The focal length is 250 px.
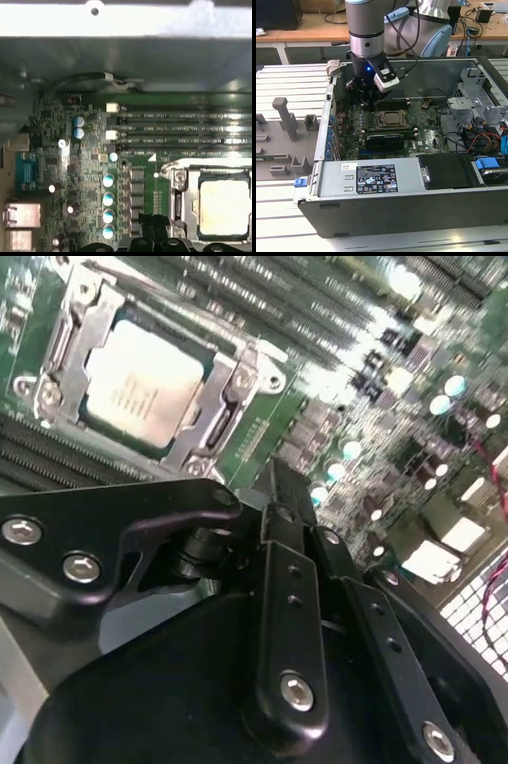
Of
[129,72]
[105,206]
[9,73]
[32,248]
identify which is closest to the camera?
[9,73]

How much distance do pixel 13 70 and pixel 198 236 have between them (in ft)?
0.59

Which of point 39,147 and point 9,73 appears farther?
point 39,147

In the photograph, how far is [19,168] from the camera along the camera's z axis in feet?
0.65

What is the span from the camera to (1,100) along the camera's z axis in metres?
0.12

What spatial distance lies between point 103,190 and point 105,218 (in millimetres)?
21

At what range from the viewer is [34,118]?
208 mm

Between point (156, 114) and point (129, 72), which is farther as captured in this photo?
point (156, 114)

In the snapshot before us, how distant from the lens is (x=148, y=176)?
0.20m

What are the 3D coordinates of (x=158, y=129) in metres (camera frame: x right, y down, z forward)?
(0.027, 0.003, 0.204)

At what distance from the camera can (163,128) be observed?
0.668ft

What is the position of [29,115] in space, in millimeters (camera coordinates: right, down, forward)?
(-61, -7, 161)

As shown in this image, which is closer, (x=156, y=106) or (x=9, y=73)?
(x=9, y=73)

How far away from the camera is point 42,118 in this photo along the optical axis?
0.21m

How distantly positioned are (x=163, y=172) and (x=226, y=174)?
0.05 m

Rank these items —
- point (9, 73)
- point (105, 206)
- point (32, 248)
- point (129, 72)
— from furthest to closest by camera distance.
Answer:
point (105, 206) → point (32, 248) → point (129, 72) → point (9, 73)

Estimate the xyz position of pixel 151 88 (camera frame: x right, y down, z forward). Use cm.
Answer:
(2.1, -3.0, 20.1)

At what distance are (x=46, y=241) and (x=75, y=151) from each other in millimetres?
78

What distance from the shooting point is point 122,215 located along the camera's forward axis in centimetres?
20.6

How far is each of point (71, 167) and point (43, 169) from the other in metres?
0.02

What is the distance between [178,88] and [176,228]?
114mm

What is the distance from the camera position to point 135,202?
199 mm

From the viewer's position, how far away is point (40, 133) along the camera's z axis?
0.676ft
